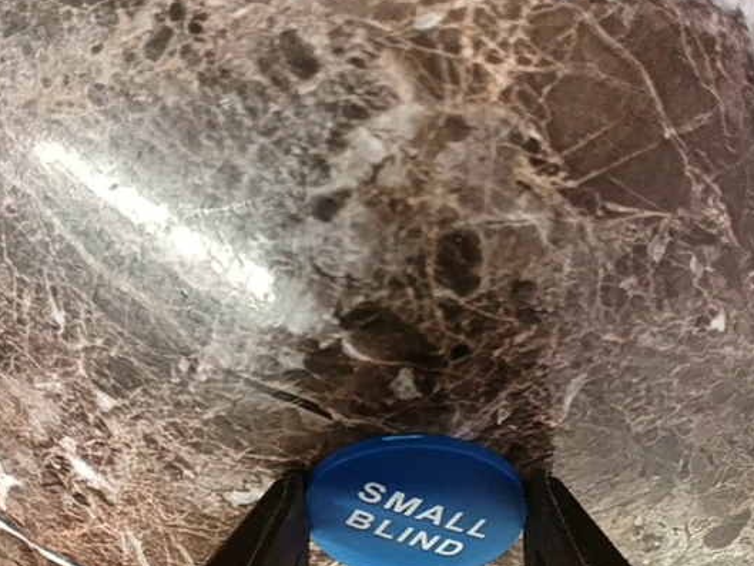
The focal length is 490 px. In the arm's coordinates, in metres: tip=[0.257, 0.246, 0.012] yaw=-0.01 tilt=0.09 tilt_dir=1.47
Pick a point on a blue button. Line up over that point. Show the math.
Blue button: pixel (414, 506)
Spot straight below the gripper: (416, 502)
Error right in the image ≈ -0.001 m
Error up in the image ≈ 0.005 m
Image right, in the arm's axes = (cos(yaw), sin(yaw)) = (cos(-0.01), sin(-0.01)) = (1.000, -0.010)
Image up, in the arm's axes = (-sin(yaw), cos(yaw)) = (0.010, 1.000)
Move = error right × image right + error up × image up = -0.001 × (1.000, -0.010) + 0.005 × (0.010, 1.000) = (-0.001, 0.005) m
New position = tip + move = (0.257, 0.246) + (-0.001, 0.005) = (0.256, 0.251) m
Length of the move = √((-0.001)² + 0.005²) = 0.005 m
Lined up already (within 0.02 m)? 0.005 < 0.02, so yes
